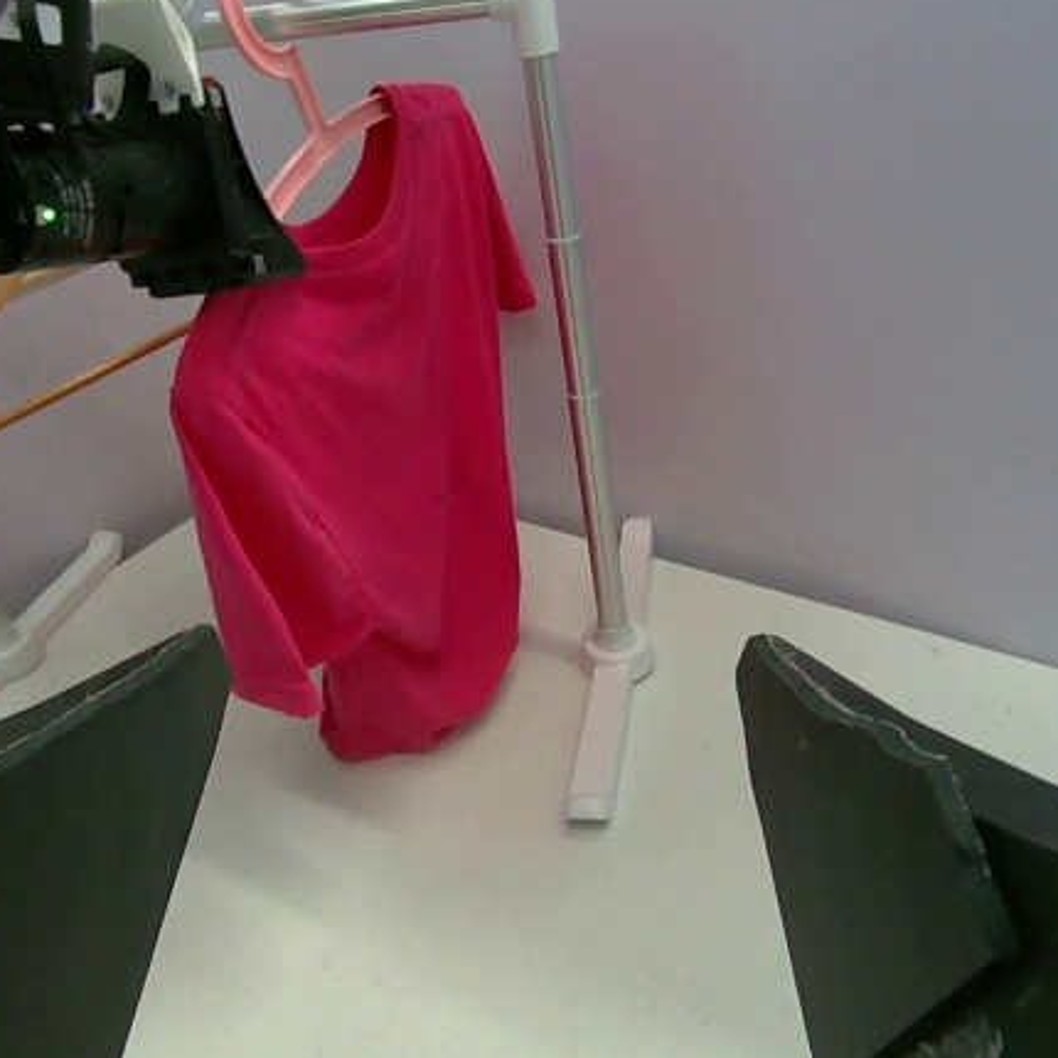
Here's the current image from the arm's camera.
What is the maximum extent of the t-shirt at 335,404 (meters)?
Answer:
0.439
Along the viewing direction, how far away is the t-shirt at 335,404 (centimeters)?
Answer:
59.0
